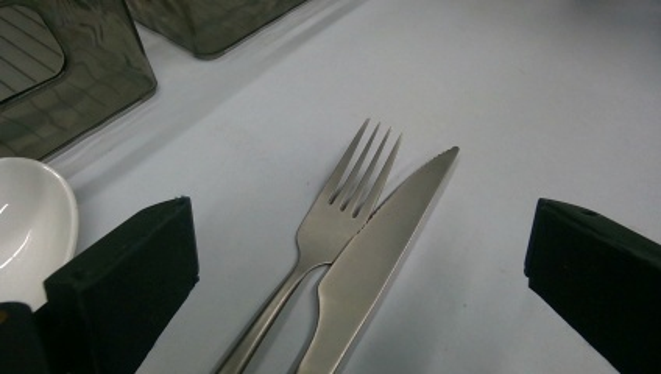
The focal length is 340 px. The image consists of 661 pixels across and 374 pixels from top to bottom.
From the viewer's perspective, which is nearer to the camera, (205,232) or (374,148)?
(205,232)

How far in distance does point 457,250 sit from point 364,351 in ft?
0.18

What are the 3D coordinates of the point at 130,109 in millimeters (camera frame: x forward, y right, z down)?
(169, -100, -38)

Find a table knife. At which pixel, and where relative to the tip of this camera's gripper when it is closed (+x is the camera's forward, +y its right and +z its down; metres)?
(374, 256), offset (0.019, 0.007, 0.021)

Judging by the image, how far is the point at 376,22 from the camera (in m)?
0.24

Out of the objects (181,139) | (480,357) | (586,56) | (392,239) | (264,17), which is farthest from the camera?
(586,56)

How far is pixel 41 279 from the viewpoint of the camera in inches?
4.54

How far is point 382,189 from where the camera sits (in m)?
0.15

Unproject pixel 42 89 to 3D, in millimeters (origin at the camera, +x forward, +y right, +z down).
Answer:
(132, -113, -38)

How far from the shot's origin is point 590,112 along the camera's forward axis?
0.651 ft

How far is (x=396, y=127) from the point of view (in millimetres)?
178

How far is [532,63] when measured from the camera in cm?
22.4

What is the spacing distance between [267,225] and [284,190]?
1.8cm

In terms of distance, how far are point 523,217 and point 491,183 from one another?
0.068 ft

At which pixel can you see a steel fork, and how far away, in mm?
[335, 226], 139 mm

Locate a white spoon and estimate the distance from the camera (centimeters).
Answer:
(31, 222), 12.2 centimeters

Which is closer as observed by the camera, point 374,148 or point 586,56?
point 374,148

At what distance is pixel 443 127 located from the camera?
18.1 cm

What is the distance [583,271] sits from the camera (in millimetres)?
67

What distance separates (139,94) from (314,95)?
3.52 inches
